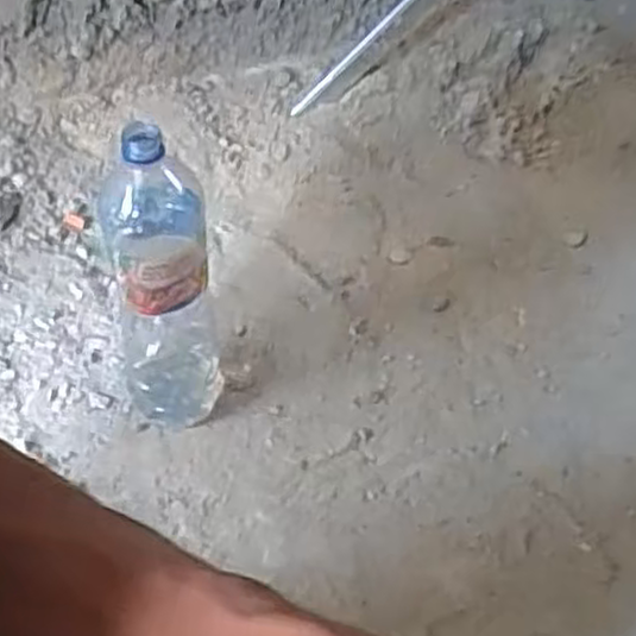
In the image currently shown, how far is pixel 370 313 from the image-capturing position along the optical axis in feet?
3.198

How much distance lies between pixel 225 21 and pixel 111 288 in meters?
0.393

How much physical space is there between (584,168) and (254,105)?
421mm

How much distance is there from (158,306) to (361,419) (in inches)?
10.23

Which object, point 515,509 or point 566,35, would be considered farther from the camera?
point 566,35

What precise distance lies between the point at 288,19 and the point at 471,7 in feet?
0.831

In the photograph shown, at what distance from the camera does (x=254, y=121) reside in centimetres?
113.6

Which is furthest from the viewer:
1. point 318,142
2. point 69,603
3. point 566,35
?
point 566,35

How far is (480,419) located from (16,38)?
663 millimetres

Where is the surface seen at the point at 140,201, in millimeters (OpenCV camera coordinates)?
(-146, -95, 743)

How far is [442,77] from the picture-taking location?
1.180m

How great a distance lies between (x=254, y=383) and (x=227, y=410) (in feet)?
0.134

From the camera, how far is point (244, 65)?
1.201 metres

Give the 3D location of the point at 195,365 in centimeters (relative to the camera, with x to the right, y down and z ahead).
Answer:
(-11.8, 4.6, 86.6)

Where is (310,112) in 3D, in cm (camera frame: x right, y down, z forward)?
(-1.1, -25.0, 113.4)

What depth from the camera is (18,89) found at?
1.069 metres

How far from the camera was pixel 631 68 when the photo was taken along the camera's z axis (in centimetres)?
123.9

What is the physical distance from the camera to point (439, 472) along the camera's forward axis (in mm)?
852

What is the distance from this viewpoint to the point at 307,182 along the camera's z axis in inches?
42.17

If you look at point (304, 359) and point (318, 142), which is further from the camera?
point (318, 142)

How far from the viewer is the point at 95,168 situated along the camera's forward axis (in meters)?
1.069

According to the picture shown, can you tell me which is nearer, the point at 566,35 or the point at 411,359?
the point at 411,359

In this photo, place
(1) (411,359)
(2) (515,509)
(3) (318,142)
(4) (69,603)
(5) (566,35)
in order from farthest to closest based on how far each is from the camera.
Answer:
(5) (566,35), (3) (318,142), (1) (411,359), (2) (515,509), (4) (69,603)
